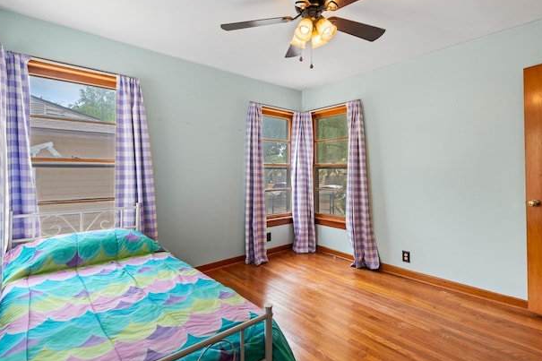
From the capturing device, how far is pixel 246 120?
3716 mm

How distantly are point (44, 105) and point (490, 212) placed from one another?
4256mm

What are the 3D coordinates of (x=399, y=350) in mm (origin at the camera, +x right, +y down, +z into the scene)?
(892, 1185, 1888)

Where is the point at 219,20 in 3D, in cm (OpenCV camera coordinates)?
(-44, -136, 233)

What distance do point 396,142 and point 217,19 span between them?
93.2 inches

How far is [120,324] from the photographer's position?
128 centimetres

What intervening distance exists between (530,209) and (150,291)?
3.04 metres

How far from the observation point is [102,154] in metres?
2.77

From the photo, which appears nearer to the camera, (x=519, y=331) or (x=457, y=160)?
(x=519, y=331)

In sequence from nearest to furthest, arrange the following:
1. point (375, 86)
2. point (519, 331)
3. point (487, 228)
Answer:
1. point (519, 331)
2. point (487, 228)
3. point (375, 86)

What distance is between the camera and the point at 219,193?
11.5 ft

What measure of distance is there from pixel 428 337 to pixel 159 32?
11.2ft

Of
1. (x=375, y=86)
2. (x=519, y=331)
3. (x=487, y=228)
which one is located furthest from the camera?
(x=375, y=86)

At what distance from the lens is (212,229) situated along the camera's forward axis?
3.44m

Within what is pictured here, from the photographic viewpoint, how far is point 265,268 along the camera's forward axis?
3.52m

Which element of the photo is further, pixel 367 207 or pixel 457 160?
pixel 367 207

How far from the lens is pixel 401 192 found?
3249 millimetres

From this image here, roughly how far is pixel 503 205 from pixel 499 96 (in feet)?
3.35

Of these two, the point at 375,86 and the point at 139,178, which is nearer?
the point at 139,178

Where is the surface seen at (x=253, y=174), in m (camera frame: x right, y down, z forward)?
(-0.23, -0.08, 3.67)

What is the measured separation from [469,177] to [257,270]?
8.41 feet

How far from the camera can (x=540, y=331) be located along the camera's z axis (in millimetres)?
2077

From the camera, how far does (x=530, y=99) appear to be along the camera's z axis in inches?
91.3
